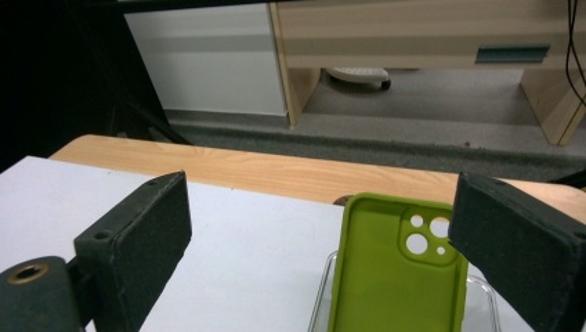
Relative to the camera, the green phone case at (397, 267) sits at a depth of 0.192 m.
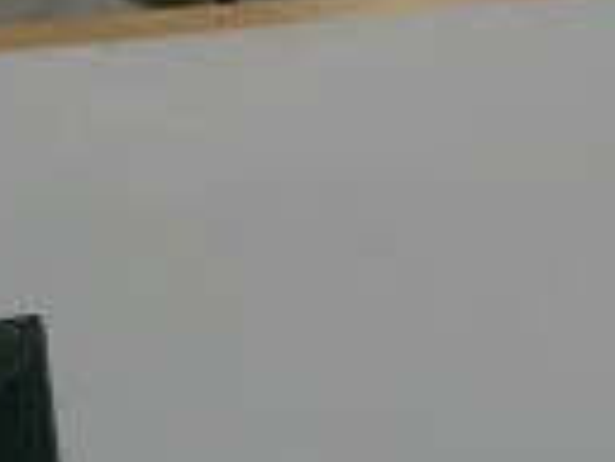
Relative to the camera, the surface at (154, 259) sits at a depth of 0.296 m.
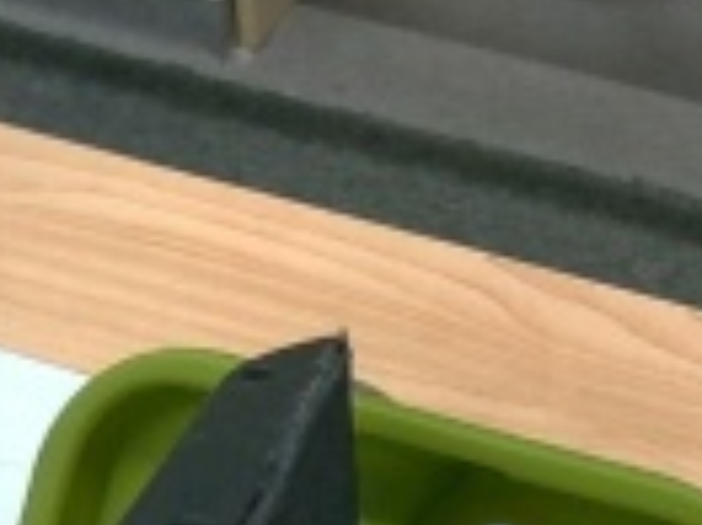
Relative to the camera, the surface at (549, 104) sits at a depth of 1.498 m.
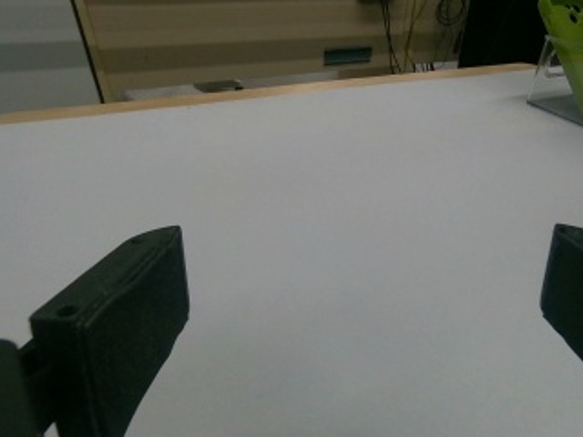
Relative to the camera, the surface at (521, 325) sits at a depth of 0.183 m.
